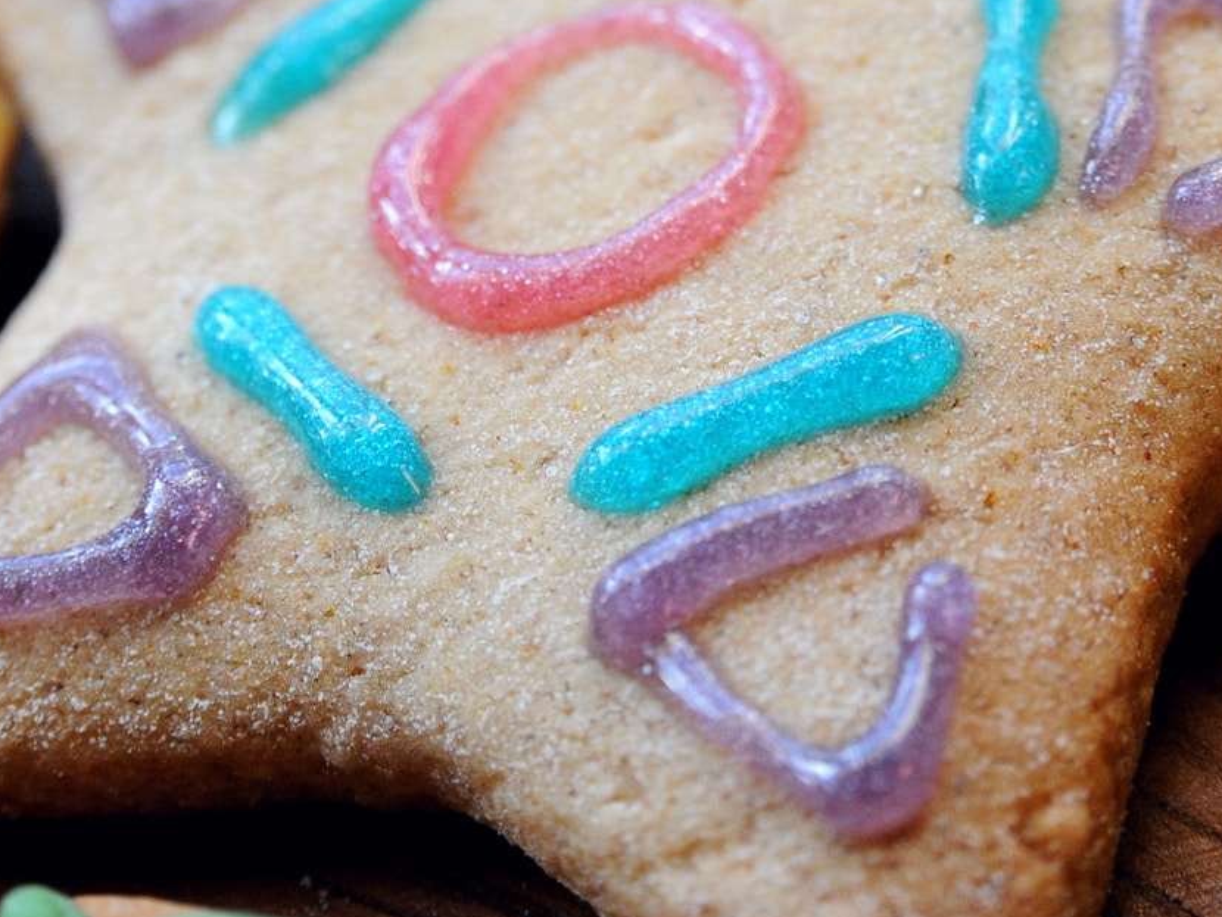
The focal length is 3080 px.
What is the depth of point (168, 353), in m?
0.135
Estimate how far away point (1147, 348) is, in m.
0.126
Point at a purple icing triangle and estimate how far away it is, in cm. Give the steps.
Position in the image: (769, 552)
Edges: (657, 537), (944, 754)
Size in the image = √((944 - 657)² + (754 - 537)²) = 360 px
Actual size ≈ 1.4 cm
Depth = focal length × actual size / size in the image = 3080 × 1.4 / 360 = 12.0 cm
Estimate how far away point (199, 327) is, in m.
0.135
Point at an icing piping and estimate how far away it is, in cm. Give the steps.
Position in the image: (607, 259)
Edges: (383, 256), (797, 81)
Size in the image = √((797 - 383)² + (256 - 81)²) = 449 px
Actual size ≈ 1.9 cm
Depth = focal length × actual size / size in the image = 3080 × 1.9 / 449 = 13.0 cm
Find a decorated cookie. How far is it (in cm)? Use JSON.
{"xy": [705, 346], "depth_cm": 12.8}
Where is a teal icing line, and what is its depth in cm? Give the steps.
Position in the image: (766, 414)
Edges: (573, 489), (956, 337)
Size in the image = √((956 - 573)² + (489 - 337)²) = 412 px
Actual size ≈ 1.7 cm
Depth = focal length × actual size / size in the image = 3080 × 1.7 / 412 = 12.7 cm
